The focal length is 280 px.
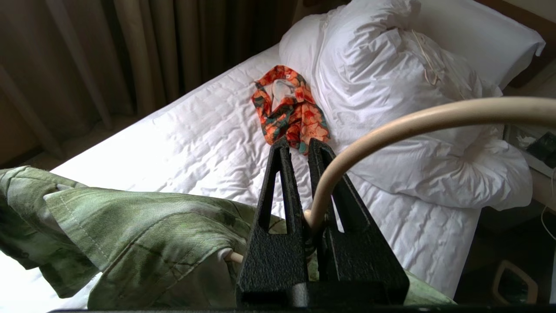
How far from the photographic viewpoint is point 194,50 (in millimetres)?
1697

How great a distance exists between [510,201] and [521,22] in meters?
0.727

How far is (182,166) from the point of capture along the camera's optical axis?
36.83 inches

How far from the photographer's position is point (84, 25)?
1.452 meters

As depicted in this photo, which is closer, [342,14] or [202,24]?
[342,14]

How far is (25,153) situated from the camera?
1506mm

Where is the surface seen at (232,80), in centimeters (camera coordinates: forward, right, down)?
(122.8, -20.5, -33.9)

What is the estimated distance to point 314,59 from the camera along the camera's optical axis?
3.786 feet

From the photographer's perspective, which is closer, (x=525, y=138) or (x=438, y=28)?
(x=438, y=28)

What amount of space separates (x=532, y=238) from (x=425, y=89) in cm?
120.1

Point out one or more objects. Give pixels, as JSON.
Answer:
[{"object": "hanger", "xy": [412, 124]}]

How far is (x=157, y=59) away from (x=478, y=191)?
1.704m

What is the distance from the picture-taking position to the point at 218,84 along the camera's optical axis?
1.199 metres

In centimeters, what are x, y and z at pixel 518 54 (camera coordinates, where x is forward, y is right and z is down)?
(110.1, 96.1, -41.3)

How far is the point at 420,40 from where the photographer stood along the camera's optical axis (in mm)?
1021

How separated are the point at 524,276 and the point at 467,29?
1.124 meters

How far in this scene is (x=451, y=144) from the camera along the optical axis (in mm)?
949

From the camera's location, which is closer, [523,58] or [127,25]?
[523,58]
